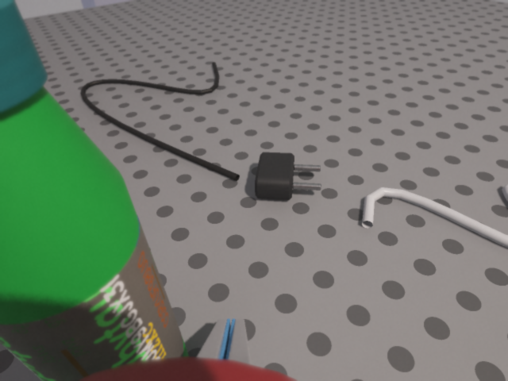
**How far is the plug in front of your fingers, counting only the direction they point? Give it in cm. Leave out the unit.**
6.8

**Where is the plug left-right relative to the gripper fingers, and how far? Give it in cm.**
right 2.5

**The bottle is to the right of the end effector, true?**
No

